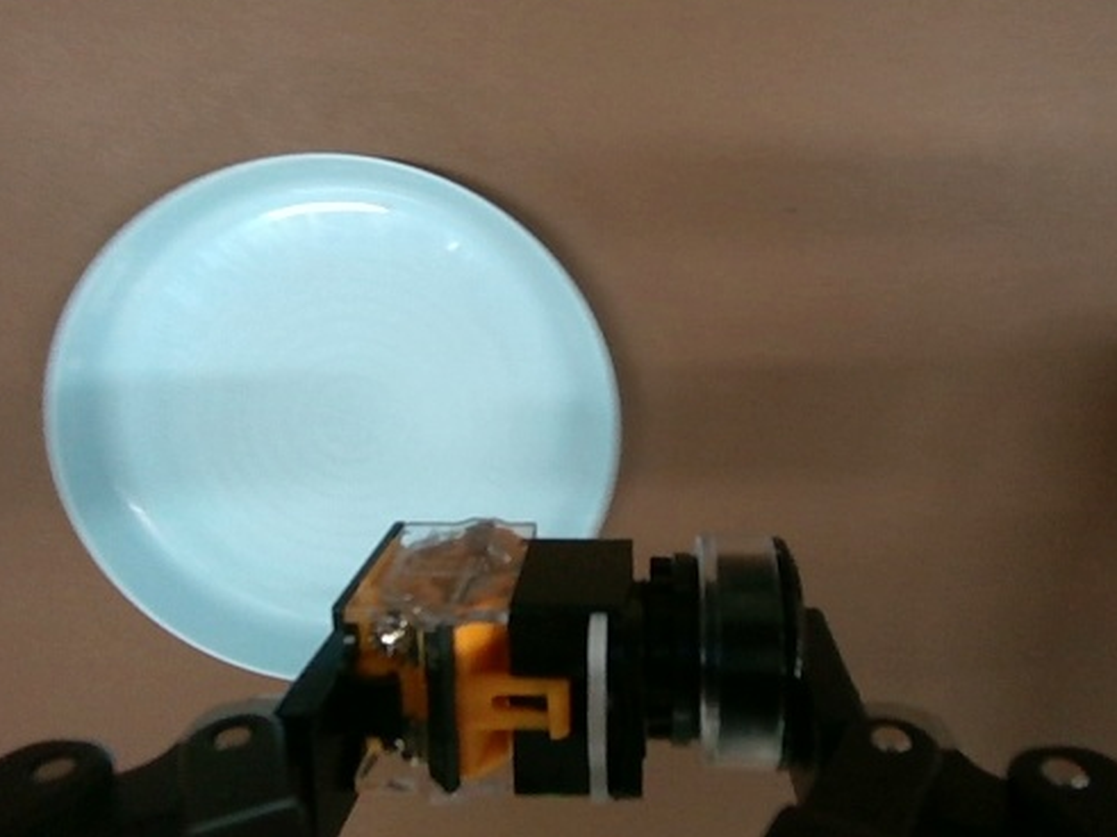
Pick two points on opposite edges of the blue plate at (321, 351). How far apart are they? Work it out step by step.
Actual size ≈ 18.3 cm
Edge pixels: (69, 509), (568, 276)
Apparent size = sqrt((568 - 69)^2 + (509 - 276)^2) = 551 px
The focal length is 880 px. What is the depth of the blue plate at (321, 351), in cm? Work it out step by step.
Depth = focal length * actual size / apparent size = 880 * 18.3 / 551 = 29.2 cm
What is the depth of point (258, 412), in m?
0.302
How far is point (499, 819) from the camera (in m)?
0.352
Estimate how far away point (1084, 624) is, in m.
0.365
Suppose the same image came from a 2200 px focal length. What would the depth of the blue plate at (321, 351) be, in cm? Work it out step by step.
Depth = focal length * actual size / apparent size = 2200 * 18.3 / 551 = 73.1 cm
